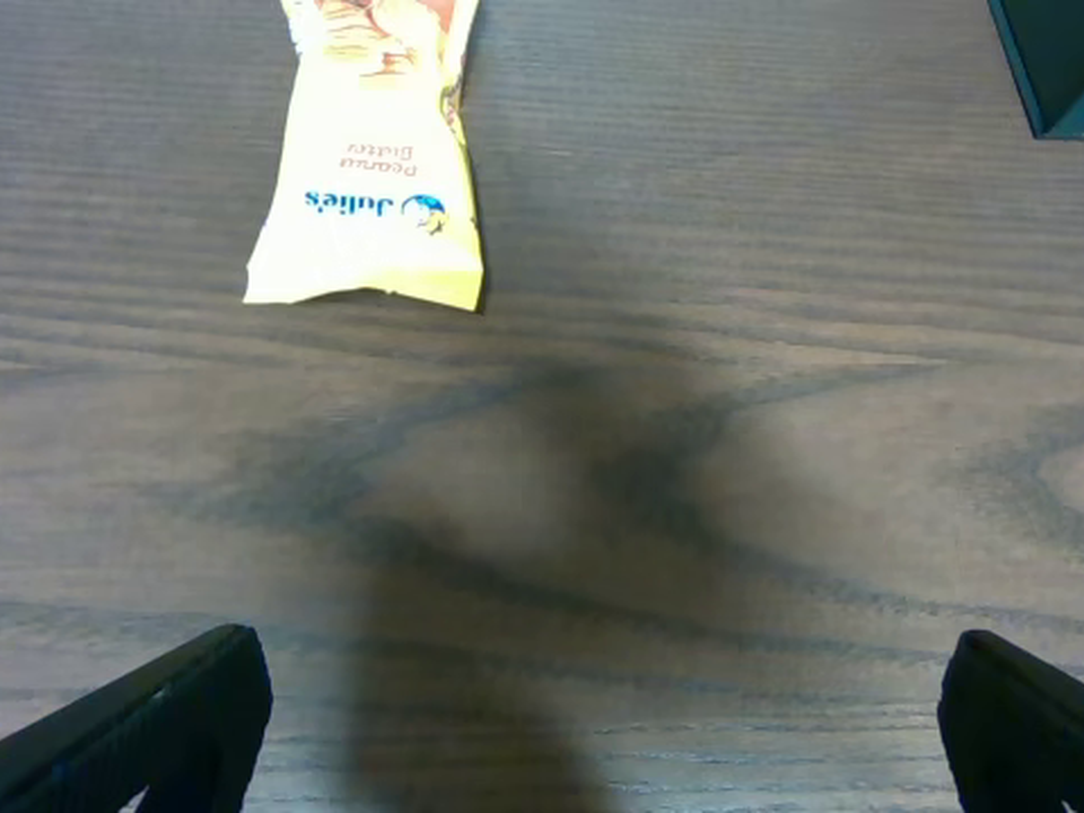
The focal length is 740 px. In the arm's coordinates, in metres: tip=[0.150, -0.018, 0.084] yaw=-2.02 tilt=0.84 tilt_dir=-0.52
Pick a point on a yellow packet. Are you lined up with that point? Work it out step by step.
Yellow packet: at (371, 226)
Where the gripper would land if lowered straight down: (566, 683)
Gap right in the picture ≈ -0.058 m
Gap up in the picture ≈ 0.120 m
Picture right, in the arm's axes = (cos(yaw), sin(yaw)) = (cos(-2.02), sin(-2.02)) = (-0.434, -0.901)
Picture up, in the arm's axes = (-sin(yaw), cos(yaw)) = (0.901, -0.434)
Move = gap right * picture right + gap up * picture up = -0.058 * (-0.434, -0.901) + 0.120 * (0.901, -0.434) = (0.133, 0.000) m
New position = tip + move = (0.150, -0.018) + (0.133, 0.000) = (0.283, -0.018) m
Distance to move = sqrt(0.133^2 + 0.000^2) = 0.133 m
Lined up (within 0.02 m)? 0.133 >= 0.02, so no
